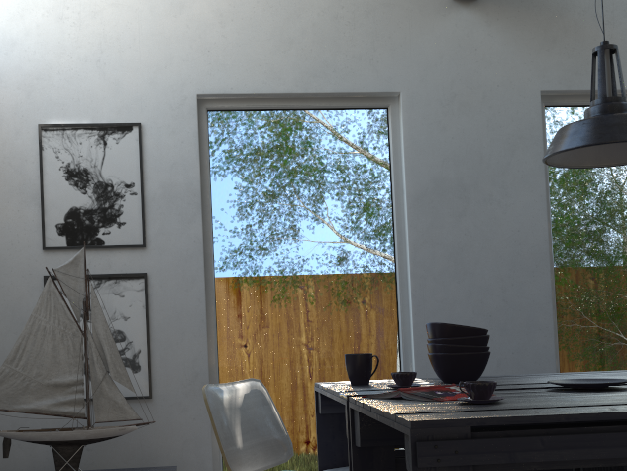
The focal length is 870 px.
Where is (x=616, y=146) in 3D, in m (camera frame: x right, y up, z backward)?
(1.03, 0.30, -3.03)

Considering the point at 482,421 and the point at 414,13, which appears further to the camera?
the point at 414,13

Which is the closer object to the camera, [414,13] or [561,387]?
[561,387]

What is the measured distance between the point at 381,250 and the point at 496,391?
1772mm

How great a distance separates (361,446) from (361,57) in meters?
2.36

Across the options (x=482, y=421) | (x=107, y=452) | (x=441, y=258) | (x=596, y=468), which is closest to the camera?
(x=482, y=421)

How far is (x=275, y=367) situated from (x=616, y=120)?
205cm

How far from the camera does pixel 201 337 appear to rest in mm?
4007

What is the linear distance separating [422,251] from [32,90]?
198 centimetres

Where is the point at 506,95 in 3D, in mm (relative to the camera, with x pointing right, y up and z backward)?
(946, 674, -4331)

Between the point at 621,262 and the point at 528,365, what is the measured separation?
2.39 ft

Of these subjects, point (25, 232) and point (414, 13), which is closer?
point (25, 232)

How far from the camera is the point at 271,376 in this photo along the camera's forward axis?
4.12 meters

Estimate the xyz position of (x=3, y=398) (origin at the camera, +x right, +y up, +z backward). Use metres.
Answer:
(-1.27, -0.66, -3.43)

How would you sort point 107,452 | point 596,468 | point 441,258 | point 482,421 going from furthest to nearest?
point 441,258 → point 107,452 → point 596,468 → point 482,421

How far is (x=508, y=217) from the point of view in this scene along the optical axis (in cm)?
426

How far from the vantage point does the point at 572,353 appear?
429 centimetres

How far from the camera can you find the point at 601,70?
2.85m

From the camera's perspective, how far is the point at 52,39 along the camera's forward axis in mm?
4084

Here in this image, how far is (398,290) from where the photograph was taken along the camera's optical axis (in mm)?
4214

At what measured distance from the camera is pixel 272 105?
4.24 metres

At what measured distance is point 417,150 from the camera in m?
4.24

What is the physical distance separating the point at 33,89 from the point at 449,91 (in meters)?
1.98
